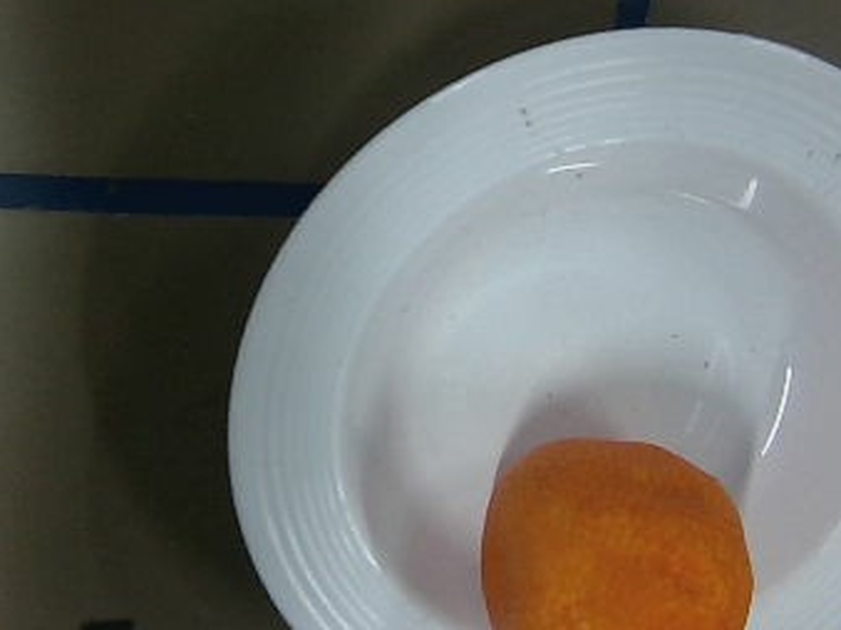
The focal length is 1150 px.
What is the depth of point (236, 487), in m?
0.306
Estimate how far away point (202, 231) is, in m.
0.318
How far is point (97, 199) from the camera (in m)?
0.311
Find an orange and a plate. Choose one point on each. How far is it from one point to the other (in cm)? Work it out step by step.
Orange: at (616, 561), depth ≈ 29.5 cm
Plate: at (688, 244), depth ≈ 32.9 cm
Gap across the image ≈ 8.6 cm
Depth gap = 32.9 − 29.5 = 3.4 cm
Distance = √(gap across the image² + depth gap²) = √(8.6² + 3.4²) = 9.2 cm
